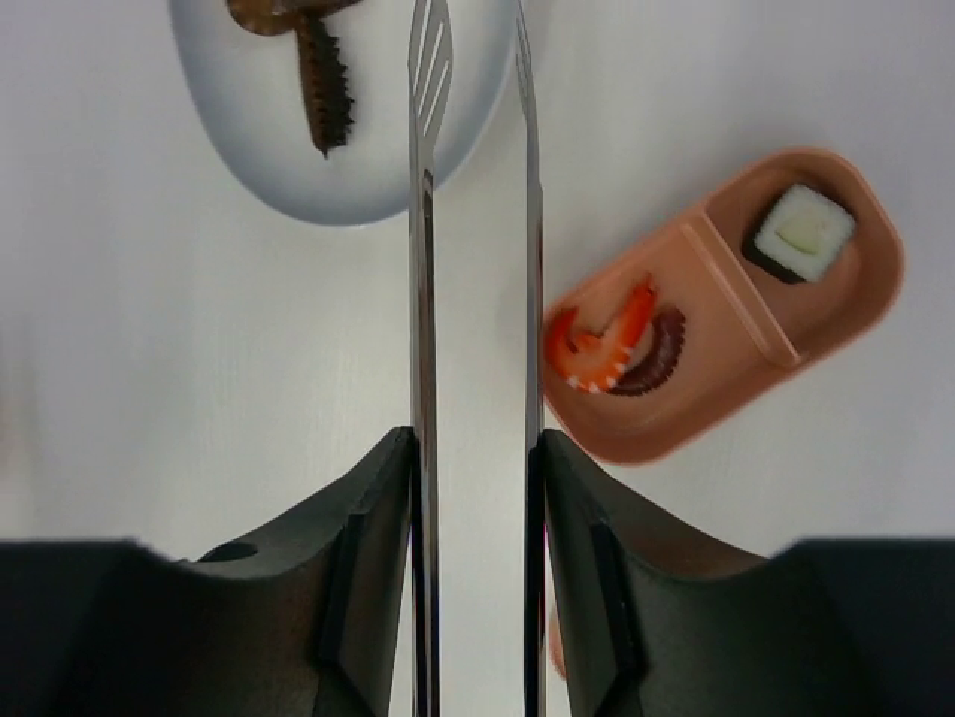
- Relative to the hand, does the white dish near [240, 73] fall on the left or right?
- left
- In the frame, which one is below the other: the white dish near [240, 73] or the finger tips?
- the finger tips
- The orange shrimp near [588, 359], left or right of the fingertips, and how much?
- right: 6.1 cm
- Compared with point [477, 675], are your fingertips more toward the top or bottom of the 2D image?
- top
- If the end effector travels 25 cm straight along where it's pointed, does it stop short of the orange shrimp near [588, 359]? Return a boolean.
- false
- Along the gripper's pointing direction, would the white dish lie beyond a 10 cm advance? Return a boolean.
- true
